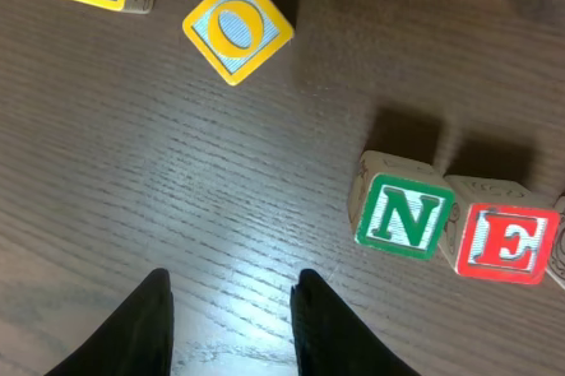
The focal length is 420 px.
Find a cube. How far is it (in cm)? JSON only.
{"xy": [402, 198], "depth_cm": 15.1}
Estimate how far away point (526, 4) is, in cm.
15.4
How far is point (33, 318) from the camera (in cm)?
23.5
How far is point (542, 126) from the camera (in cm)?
16.4
